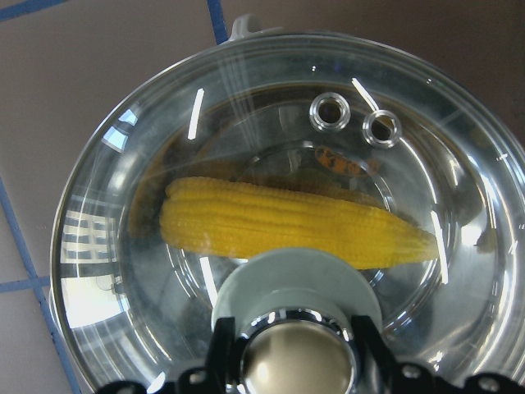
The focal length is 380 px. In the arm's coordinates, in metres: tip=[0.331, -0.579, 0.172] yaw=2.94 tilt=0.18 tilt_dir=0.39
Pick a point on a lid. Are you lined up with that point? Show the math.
Lid: pixel (341, 118)
Going straight down, the gripper lands at: (293, 337)
Gap right in the image ≈ 0.022 m
Gap up in the image ≈ 0.090 m
Image right, in the arm's axes = (cos(yaw), sin(yaw)) = (cos(2.94), sin(2.94)) = (-0.980, 0.200)
Image up, in the arm's axes = (-sin(yaw), cos(yaw)) = (-0.200, -0.980)
Move = gap right × image right + gap up × image up = 0.022 × (-0.980, 0.200) + 0.090 × (-0.200, -0.980) = (-0.040, -0.084) m
Target = tip + move = (0.331, -0.579) + (-0.040, -0.084) = (0.291, -0.663) m
Length of the move = √((-0.040)² + (-0.084)²) = 0.093 m
Lined up (within 0.02 m)? 0.093 ≥ 0.02, so no
